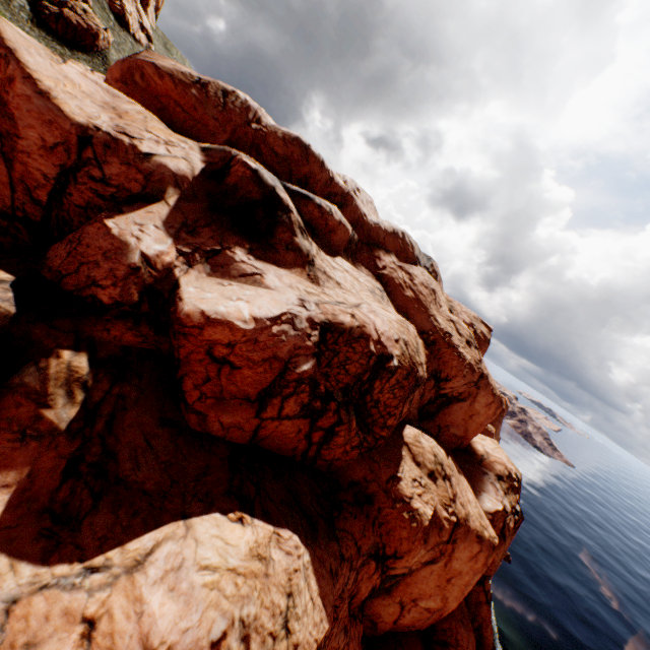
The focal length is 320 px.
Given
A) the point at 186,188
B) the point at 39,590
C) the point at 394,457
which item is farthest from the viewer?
the point at 394,457

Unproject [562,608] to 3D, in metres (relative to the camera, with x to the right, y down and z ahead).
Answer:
(34.27, 41.02, 46.97)

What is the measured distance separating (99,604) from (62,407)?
6.58 metres

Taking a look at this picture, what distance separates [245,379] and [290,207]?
13.1 meters

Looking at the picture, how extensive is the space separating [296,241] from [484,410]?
28971 millimetres

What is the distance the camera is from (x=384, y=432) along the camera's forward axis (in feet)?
66.7

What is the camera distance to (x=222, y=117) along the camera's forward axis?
82.9 feet

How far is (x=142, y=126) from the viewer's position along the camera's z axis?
63.7 feet

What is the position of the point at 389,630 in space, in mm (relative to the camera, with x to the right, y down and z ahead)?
(4927, 23315, 24828)

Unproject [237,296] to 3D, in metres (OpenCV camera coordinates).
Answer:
(-4.43, -1.46, 16.38)

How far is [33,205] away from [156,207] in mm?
6216

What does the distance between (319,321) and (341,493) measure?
10.1 meters

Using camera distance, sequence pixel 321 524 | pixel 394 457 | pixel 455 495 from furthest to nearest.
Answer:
1. pixel 455 495
2. pixel 394 457
3. pixel 321 524

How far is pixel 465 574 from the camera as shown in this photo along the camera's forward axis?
81.1 ft

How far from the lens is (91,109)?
17.7 m

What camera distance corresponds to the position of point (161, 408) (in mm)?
14922

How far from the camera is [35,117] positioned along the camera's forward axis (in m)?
15.6

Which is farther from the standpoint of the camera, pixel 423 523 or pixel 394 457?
pixel 394 457

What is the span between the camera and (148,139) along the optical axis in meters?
18.9

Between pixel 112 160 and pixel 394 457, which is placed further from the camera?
pixel 394 457

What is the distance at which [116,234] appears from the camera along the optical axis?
15.0m

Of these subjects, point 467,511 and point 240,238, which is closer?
point 240,238

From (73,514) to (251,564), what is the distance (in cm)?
616
